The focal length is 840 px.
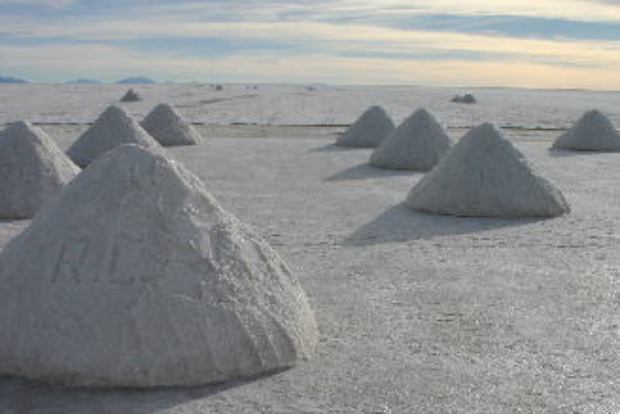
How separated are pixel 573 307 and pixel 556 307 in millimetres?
99

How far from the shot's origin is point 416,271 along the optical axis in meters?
5.73

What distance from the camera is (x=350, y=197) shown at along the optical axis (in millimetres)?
9153

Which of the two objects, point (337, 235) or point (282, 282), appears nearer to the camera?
point (282, 282)

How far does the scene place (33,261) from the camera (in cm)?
371

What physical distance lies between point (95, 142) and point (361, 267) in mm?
7261

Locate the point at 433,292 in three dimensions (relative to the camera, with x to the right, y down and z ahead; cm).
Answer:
(76, 53, 516)

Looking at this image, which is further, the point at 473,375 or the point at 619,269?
the point at 619,269

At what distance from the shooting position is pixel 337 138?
16.2 metres

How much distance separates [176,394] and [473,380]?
127 centimetres

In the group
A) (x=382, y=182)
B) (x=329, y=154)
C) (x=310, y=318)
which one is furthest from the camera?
(x=329, y=154)

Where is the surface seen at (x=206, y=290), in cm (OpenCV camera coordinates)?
(-44, 36, 360)

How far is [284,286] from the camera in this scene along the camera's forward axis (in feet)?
13.0

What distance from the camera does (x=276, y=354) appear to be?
3.70 meters

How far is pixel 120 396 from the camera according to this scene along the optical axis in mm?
3420

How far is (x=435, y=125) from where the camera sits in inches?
483

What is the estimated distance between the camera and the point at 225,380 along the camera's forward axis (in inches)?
141

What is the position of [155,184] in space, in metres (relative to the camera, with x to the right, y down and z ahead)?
(-0.69, -0.10, 3.80)

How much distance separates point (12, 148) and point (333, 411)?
574 centimetres

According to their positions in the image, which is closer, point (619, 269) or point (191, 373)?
point (191, 373)

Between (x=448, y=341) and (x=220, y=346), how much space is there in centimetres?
125

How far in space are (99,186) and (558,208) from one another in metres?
5.47

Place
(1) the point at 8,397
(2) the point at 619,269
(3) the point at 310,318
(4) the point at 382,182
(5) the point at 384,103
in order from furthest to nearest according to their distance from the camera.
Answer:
(5) the point at 384,103
(4) the point at 382,182
(2) the point at 619,269
(3) the point at 310,318
(1) the point at 8,397
